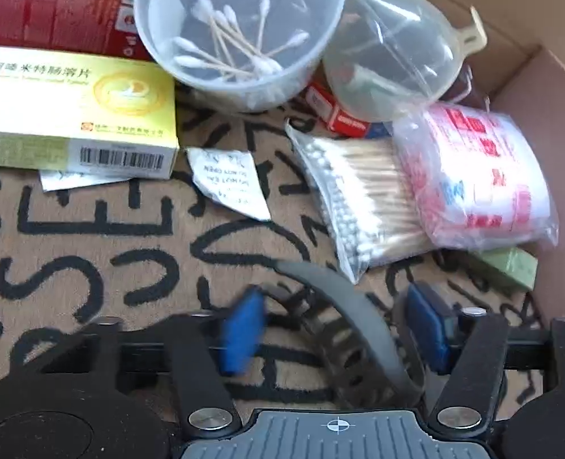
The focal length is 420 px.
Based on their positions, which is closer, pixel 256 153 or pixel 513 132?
pixel 256 153

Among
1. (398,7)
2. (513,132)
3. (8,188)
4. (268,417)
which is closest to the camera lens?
(268,417)

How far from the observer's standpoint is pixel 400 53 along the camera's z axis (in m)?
0.212

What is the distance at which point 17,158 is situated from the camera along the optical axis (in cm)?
15.7

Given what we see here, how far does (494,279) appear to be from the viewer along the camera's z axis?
9.72 inches

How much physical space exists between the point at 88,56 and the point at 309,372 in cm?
18.4

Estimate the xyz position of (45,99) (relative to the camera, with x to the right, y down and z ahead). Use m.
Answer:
(-0.109, -0.055, 0.163)

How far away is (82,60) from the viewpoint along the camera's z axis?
18.6 centimetres

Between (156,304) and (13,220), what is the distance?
0.232ft

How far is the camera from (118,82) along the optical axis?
0.186 meters

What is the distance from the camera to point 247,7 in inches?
6.83

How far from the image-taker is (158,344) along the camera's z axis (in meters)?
0.094

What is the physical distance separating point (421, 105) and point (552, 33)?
0.173 m

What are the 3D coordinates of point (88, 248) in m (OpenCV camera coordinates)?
(-0.079, 0.009, 0.158)

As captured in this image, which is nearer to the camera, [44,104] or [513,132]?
[44,104]

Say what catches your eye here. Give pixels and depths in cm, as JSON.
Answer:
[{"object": "green bar", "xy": [505, 266], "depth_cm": 24.1}, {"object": "red-printed packet", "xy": [476, 178], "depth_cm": 21.2}, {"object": "funnel", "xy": [392, 48], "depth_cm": 20.9}, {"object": "grey rubbery strap", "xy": [352, 337], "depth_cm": 14.0}, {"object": "swab bag", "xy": [363, 201], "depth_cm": 21.2}, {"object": "yellow medicine box", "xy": [52, 116], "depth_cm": 15.9}]

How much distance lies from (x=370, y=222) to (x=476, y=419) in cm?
15.4

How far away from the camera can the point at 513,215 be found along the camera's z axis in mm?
224
